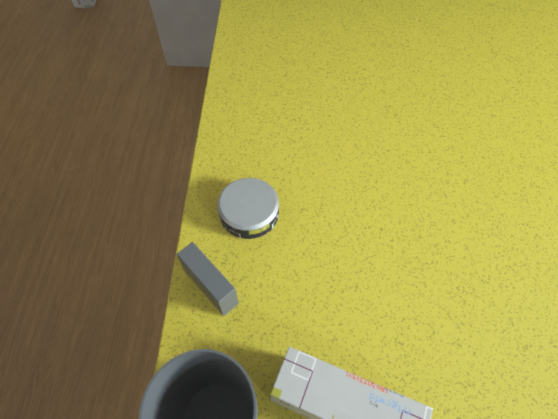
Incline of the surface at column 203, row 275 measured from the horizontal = 0°
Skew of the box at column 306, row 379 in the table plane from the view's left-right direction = 23°
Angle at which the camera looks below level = 59°
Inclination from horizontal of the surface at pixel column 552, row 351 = 0°
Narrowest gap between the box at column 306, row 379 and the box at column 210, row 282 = 9 centimeters
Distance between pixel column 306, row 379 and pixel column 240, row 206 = 24 centimeters
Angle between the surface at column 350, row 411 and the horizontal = 0°
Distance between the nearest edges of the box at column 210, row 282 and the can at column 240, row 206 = 5 centimeters
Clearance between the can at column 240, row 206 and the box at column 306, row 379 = 16 centimeters
